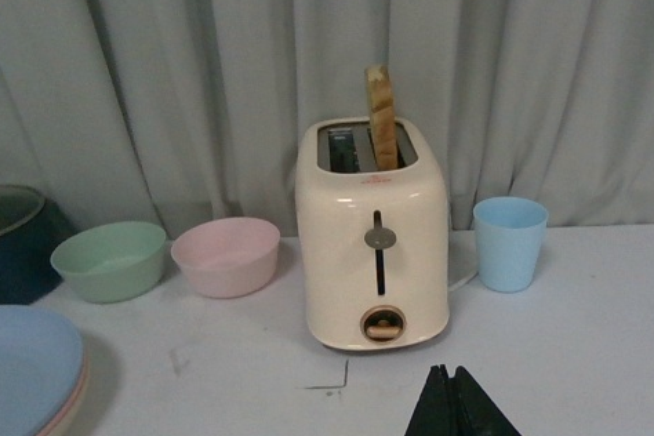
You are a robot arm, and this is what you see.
(1) Please say whether the blue plate located at column 11, row 358 appears left or right of the cream toaster in the photo.
Solution: Left
(2) To get the blue plate located at column 11, row 358 to the cream toaster, which way does it have to go in the frame: down or up?
Solution: Up
(3) Can you confirm whether the cream toaster is wider than 0.2m? Answer yes or no.
Solution: No
